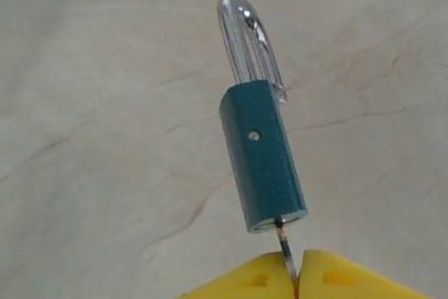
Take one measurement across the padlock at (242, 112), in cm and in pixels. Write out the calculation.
Real size ~ 1.0 cm
Endpoints: (221, 116), (278, 106)
Size in the image = sqrt((278 - 221)**2 + (116 - 106)**2) = 58 px
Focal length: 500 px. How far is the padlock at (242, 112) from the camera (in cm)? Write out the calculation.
Distance from the camera = focal length * real size / size in the image = 500 * 1.0 / 58 = 8.6 cm
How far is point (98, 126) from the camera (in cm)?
16.6
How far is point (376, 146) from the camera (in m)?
0.244
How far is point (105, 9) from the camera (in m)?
0.178
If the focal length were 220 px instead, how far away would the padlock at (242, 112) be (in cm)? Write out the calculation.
Distance from the camera = focal length * real size / size in the image = 220 * 1.0 / 58 = 3.8 cm
